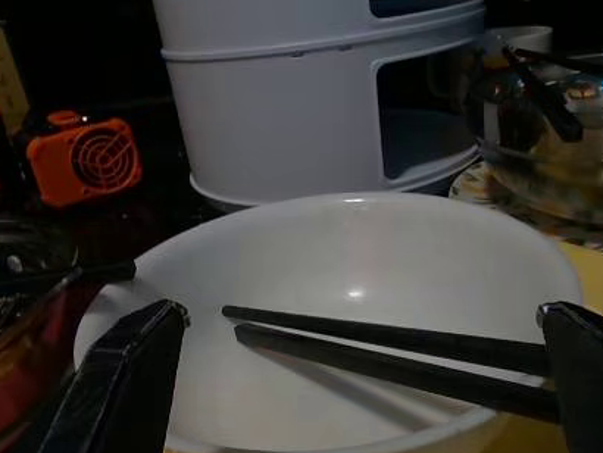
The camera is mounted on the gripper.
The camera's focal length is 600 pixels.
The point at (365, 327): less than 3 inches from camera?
No

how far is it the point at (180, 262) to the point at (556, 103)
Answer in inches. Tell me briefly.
It's about 7.2 inches.

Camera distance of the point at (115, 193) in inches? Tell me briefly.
19.8 inches.

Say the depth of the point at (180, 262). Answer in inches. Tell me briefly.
9.6 inches from the camera.

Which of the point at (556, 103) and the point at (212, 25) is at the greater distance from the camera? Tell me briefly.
The point at (212, 25) lies farther out.

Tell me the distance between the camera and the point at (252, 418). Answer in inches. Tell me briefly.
Somewhere near 8.0 inches.

